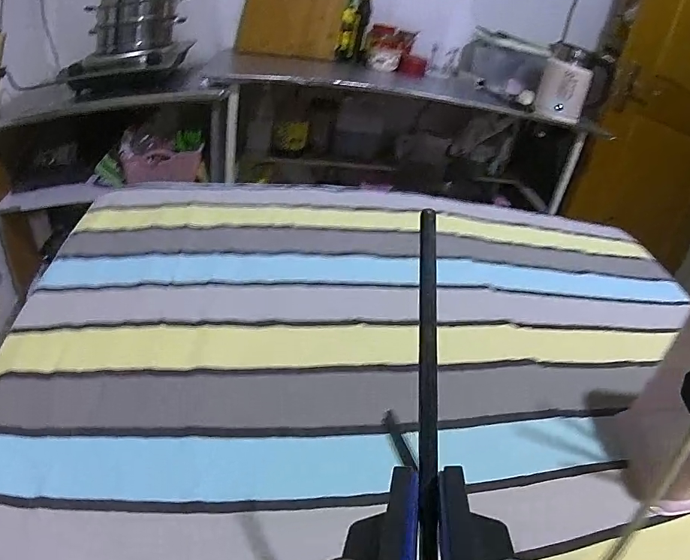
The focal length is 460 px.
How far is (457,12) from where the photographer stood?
1400mm

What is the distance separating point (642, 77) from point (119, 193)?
153.4 centimetres

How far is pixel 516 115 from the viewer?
115.8cm

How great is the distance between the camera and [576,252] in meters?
0.546

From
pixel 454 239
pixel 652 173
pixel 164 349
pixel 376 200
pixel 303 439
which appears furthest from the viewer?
pixel 652 173

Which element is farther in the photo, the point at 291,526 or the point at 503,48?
the point at 503,48

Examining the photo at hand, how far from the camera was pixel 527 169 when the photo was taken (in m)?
1.601

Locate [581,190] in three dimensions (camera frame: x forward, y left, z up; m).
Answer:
(1.469, -0.818, 0.348)

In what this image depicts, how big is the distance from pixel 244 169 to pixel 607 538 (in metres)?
1.476

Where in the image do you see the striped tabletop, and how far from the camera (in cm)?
[197, 361], 32.3 cm

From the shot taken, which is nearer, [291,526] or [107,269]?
[291,526]

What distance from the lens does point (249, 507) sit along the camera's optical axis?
9.28 inches

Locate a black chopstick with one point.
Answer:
(427, 353)

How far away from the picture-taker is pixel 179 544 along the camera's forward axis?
211 mm

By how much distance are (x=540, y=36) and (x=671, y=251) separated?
114.6 cm

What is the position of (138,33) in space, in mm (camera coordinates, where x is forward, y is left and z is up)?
(1037, 583, 684)

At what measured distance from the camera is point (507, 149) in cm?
157.5

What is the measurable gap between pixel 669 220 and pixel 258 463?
2010mm

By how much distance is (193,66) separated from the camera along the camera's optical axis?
124.1cm
